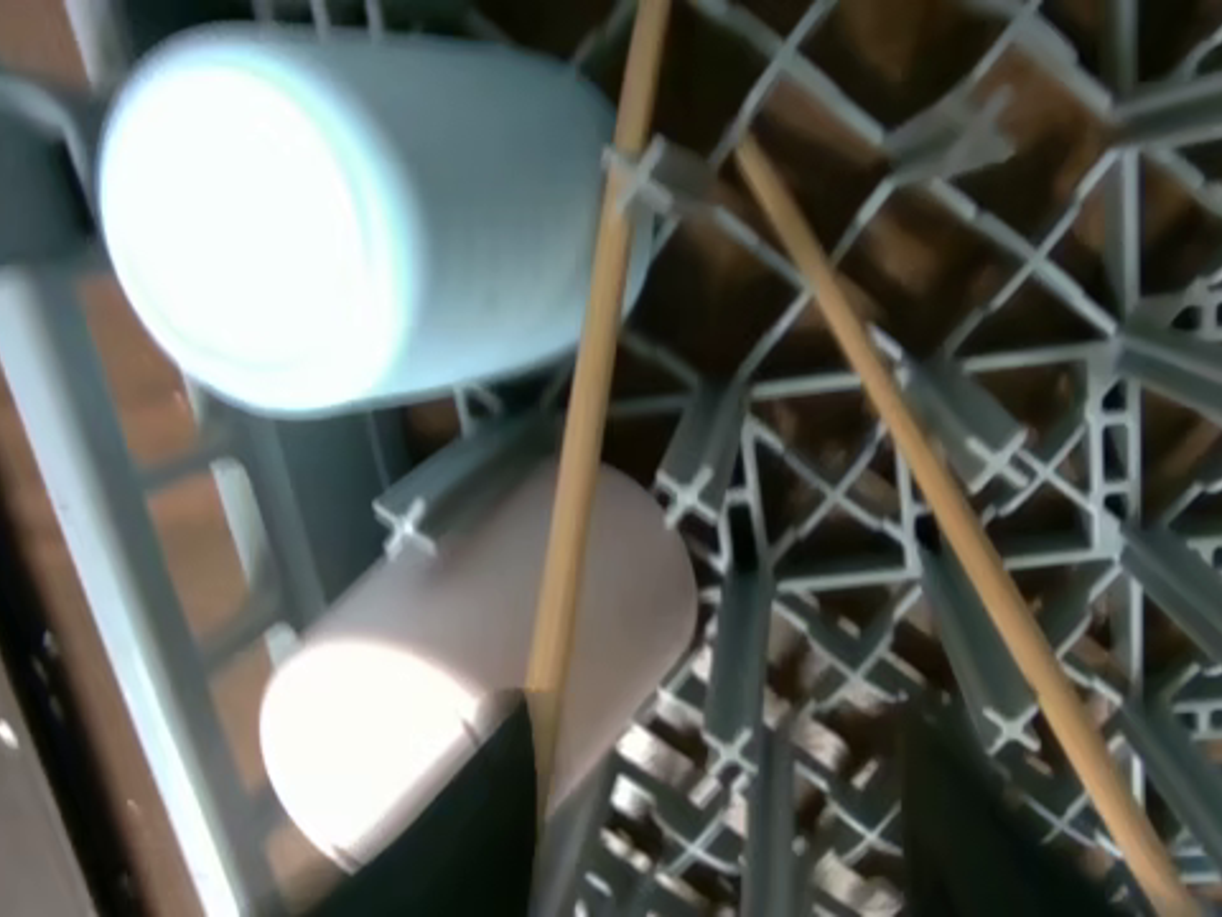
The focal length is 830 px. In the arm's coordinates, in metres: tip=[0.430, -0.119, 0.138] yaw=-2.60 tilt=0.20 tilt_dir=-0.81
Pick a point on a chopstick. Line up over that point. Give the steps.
Chopstick: at (1141, 849)
Where the gripper would land: (754, 472)
Error right in the picture ≈ 0.067 m
Error up in the picture ≈ -0.039 m
Picture right, in the arm's axes = (cos(yaw), sin(yaw)) = (cos(-2.60), sin(-2.60)) = (-0.857, -0.516)
Picture up, in the arm's axes = (-sin(yaw), cos(yaw)) = (0.516, -0.857)
Move = error right · picture right + error up · picture up = 0.067 · (-0.857, -0.516) + (-0.039) · (0.516, -0.857) = (-0.078, -0.001) m
Goal = tip + move = (0.430, -0.119) + (-0.078, -0.001) = (0.352, -0.120) m
Length of the move = √((-0.078)² + (-0.001)²) = 0.078 m
Lined up before moving (within 0.02 m)? 0.078 ≥ 0.02, so no
